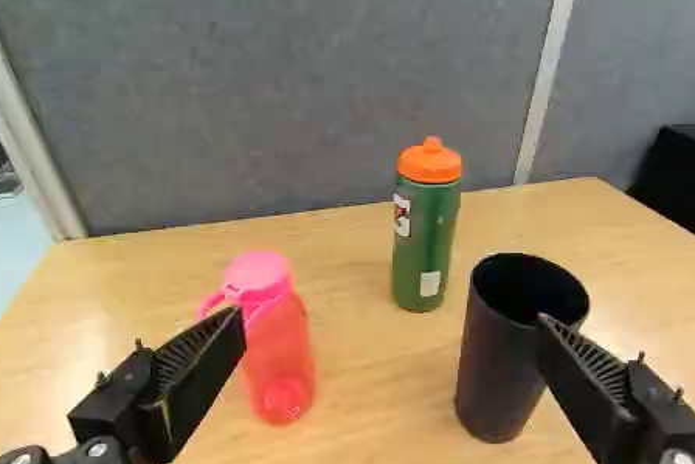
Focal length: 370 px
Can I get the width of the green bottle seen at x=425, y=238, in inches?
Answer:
Approx. 2.8 in.
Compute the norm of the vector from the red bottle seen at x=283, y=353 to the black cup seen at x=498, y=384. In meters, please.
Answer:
Approx. 0.182 m.
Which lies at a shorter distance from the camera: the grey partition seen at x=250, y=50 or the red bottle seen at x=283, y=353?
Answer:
The red bottle.
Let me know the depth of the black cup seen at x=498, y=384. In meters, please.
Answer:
Approx. 0.296 m.
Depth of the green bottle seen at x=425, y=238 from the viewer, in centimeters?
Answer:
Approx. 41.9 cm.
